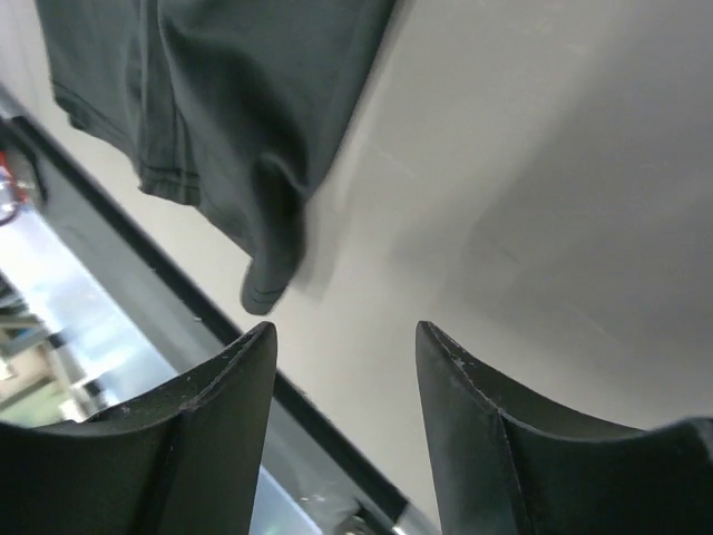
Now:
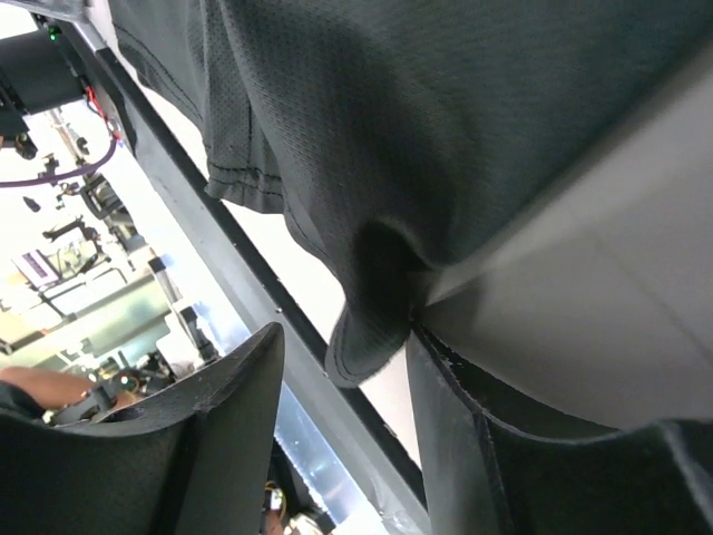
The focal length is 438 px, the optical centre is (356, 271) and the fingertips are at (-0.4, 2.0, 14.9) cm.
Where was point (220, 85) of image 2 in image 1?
[153, 104]
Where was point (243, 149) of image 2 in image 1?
[169, 153]
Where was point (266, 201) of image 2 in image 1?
[187, 193]
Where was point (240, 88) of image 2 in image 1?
[169, 103]
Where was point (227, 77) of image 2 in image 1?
[160, 96]
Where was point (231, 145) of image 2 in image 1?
[161, 149]
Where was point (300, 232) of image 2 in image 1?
[215, 211]
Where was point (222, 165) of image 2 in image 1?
[153, 165]
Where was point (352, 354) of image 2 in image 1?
[258, 281]
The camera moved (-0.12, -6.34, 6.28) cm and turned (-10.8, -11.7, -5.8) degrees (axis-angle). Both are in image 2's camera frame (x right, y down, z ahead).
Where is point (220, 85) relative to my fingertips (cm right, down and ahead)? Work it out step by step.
In image 1: (153, 104)
Lens distortion: small
With the camera's turn undone = (153, 104) rotated by (10.8, 11.7, 5.8) degrees = (262, 0)
Shift in y = 0 - 85 = -85 px
Pixels from centre = 0 - 271 = -271 px
Depth = (focal length * move down - pixels from centre * move ahead) / shift = (438 * (-6.34) - (-271) * 6.28) / (-85) = (-2776.92 - (-1701.88)) / (-85) = -1075.04 / (-85) = 12.6 cm
Right of the camera = (x - centre x) * depth / focal length = (220 - 356) * 12.6 / 438 = -3.9 cm
Down from the camera = (y - centre y) * depth / focal length = (85 - 271) * 12.6 / 438 = -5.4 cm
Offset = (right, down, depth) - fingertips = (-3.9, -5.4, 12.6) - (-0.4, 2.0, 14.9) = (-3.5, -7.4, -2.3) cm
Would the fingertips close on that exact spot? no
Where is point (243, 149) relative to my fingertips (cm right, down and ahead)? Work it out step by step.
In image 1: (169, 153)
Lens distortion: small
With the camera's turn undone = (169, 153) rotated by (10.8, 11.7, 5.8) degrees = (275, 55)
Shift in y = 55 - 149 = -94 px
Pixels from centre = 55 - 271 = -216 px
Depth = (focal length * move down - pixels from centre * move ahead) / shift = (438 * (-6.34) - (-216) * 6.28) / (-94) = (-2776.92 - (-1356.48)) / (-94) = -1420.44 / (-94) = 15.1 cm
Right of the camera = (x - centre x) * depth / focal length = (243 - 356) * 15.1 / 438 = -3.9 cm
Down from the camera = (y - centre y) * depth / focal length = (149 - 271) * 15.1 / 438 = -4.2 cm
Offset = (right, down, depth) - fingertips = (-3.9, -4.2, 15.1) - (-0.4, 2.0, 14.9) = (-3.5, -6.2, 0.2) cm
Would the fingertips close on that exact spot? no
